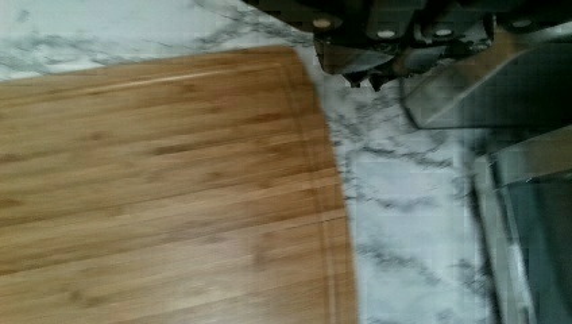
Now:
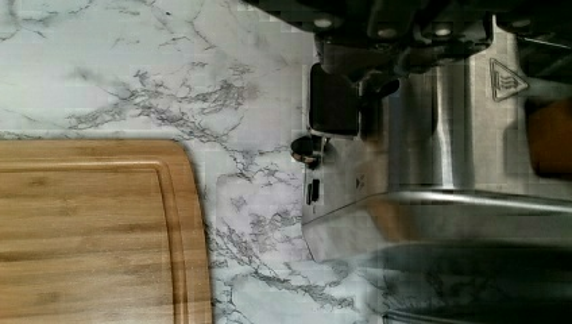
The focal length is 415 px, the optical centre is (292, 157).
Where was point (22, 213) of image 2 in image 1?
[181, 115]
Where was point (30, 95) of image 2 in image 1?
[161, 25]
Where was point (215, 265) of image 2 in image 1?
[332, 144]
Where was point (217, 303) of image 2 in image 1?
[339, 173]
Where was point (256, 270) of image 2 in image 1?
[366, 145]
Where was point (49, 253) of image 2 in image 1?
[208, 142]
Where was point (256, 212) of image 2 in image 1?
[358, 100]
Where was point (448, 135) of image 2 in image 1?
out of view
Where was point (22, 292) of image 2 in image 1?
[194, 172]
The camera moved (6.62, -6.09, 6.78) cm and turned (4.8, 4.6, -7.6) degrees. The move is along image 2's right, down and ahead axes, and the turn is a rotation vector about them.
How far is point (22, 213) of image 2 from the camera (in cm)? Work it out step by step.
In image 1: (181, 115)
Lens distortion: small
Without the rotation = (181, 115) rotated by (-4.8, -4.6, 7.6) degrees = (150, 132)
Shift in x = 150 − 22 = 128 px
Pixels from centre = 150 − 292 = -142 px
Depth = (focal length × move right − pixels from centre × move ahead) ÷ shift = (415 × 6.62 − (-142) × 6.78) ÷ 128 = (2747.3 − (-962.76)) ÷ 128 = 3710.06 ÷ 128 = 29.0 cm
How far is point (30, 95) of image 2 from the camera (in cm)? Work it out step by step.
In image 1: (161, 25)
Lens distortion: small
Without the rotation = (161, 25) rotated by (-4.8, -4.6, 7.6) degrees = (144, 41)
Shift in x = 144 − 30 = 114 px
Pixels from centre = 144 − 292 = -148 px
Depth = (focal length × move right − pixels from centre × move ahead) ÷ shift = (415 × 6.62 − (-148) × 6.78) ÷ 114 = (2747.3 − (-1003.44)) ÷ 114 = 3750.74 ÷ 114 = 32.9 cm
